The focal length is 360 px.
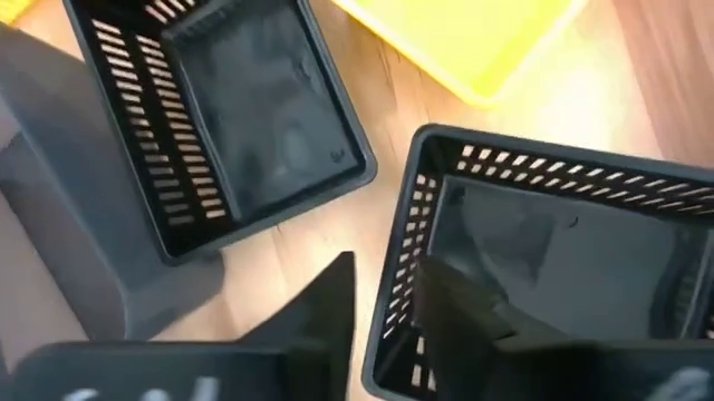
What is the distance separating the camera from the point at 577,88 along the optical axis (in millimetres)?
179

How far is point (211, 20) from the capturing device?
0.722 ft

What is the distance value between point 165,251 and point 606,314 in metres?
0.224

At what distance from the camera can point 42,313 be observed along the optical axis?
0.260 metres

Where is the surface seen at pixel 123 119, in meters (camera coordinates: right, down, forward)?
(-0.115, -0.041, 0.179)

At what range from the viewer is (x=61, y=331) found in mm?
256

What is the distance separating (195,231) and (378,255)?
10.0 cm

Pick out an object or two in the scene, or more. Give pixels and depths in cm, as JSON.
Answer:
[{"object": "black basket", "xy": [536, 277], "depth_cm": 19.2}]

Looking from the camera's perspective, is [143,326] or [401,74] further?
[401,74]

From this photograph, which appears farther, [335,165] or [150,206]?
[335,165]

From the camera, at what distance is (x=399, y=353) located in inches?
7.00

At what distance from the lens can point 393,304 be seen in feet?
0.505

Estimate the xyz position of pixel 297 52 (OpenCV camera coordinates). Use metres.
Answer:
(-0.033, -0.087, 0.209)

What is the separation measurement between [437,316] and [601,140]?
0.495 ft

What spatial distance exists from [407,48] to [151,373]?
0.141 m

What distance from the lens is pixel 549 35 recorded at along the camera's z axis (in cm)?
13.4

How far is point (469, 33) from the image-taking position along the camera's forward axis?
0.616 ft

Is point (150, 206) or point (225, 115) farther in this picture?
point (225, 115)
